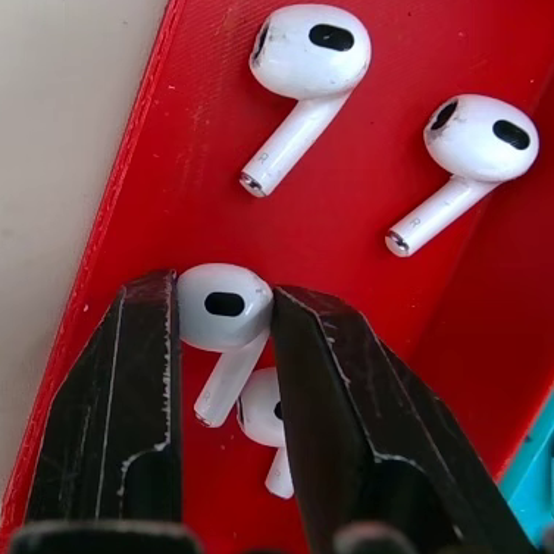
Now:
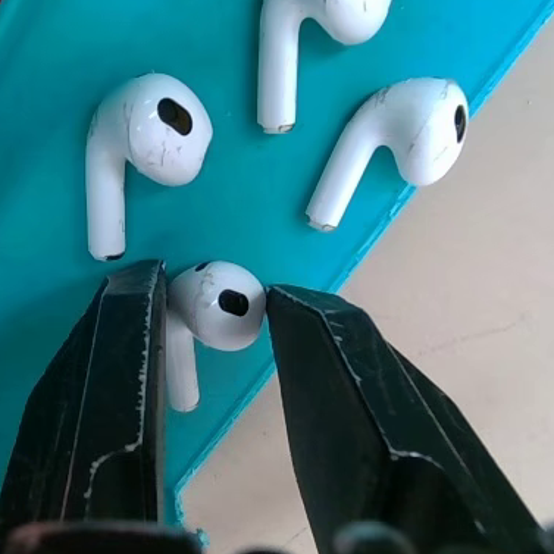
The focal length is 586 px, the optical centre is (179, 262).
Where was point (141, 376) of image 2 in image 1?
on the gripper
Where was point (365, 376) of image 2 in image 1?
on the gripper
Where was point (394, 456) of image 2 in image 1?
on the gripper
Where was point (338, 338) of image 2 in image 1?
on the gripper
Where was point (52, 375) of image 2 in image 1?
on the gripper
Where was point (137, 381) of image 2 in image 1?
on the gripper
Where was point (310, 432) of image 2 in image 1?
on the gripper
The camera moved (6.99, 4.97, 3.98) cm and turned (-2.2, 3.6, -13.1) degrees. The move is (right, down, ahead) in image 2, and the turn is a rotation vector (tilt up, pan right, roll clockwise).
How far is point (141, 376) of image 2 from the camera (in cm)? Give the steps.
Match in image 1: it moves with the camera, so can't triangulate
Estimated depth ≈ 6.5 cm
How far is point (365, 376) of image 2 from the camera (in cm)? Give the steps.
Match in image 1: it moves with the camera, so can't triangulate
Estimated depth ≈ 6.8 cm
